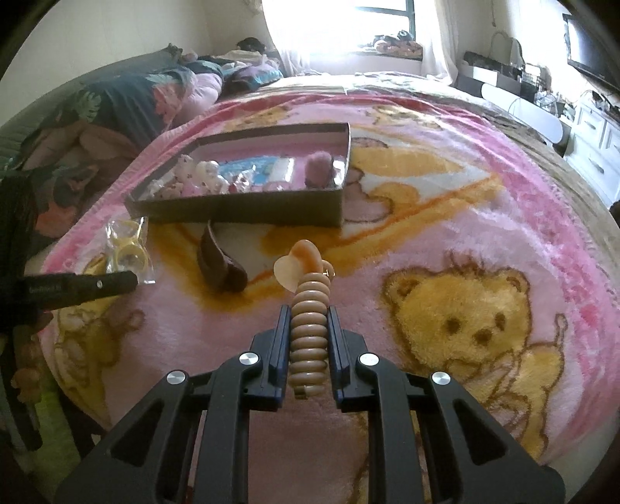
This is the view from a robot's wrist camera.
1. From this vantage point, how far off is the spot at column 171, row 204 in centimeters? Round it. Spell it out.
Twenty-four centimetres.
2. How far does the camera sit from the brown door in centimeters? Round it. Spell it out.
Brown door not visible.
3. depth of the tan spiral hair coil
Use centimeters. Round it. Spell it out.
Ten centimetres.
